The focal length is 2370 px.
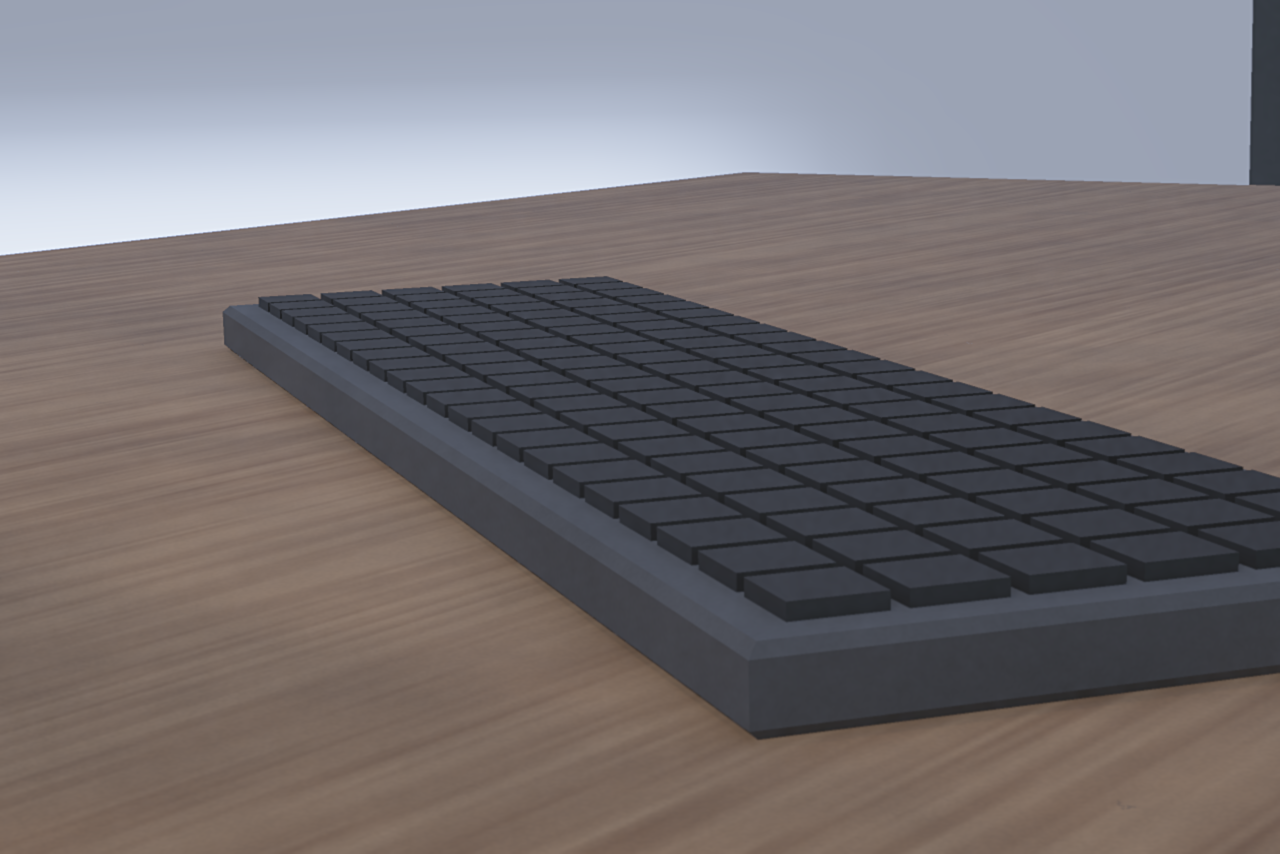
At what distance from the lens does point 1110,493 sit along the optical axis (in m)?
0.399

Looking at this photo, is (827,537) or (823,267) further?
(823,267)

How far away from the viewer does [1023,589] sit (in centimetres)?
34.5

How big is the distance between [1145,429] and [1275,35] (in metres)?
4.852

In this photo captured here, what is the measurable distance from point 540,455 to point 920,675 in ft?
0.439

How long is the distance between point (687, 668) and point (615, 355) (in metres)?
0.242

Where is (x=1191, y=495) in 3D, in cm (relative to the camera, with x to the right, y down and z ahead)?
(9.2, 1.1, 39.5)

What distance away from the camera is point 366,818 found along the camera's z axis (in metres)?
0.296

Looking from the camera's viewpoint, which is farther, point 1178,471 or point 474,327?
point 474,327

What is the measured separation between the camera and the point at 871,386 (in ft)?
1.703

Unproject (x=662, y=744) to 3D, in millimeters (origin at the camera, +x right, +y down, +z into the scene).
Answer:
(3, 43, 323)

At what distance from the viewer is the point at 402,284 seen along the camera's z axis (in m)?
0.899

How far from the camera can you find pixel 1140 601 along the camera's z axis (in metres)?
0.340

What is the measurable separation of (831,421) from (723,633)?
150 millimetres

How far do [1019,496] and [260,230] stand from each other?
80.0 cm

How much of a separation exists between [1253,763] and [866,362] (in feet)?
0.831

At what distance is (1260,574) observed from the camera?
35.2 cm

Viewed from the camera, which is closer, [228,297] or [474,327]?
[474,327]

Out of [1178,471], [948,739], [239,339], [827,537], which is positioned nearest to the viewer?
[948,739]

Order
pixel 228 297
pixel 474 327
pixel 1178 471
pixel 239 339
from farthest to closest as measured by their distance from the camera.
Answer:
pixel 228 297
pixel 239 339
pixel 474 327
pixel 1178 471

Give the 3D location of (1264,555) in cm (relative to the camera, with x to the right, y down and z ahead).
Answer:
(9.4, 1.9, 35.5)

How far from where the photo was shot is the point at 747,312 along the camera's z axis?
2.592 feet

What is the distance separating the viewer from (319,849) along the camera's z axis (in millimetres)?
285
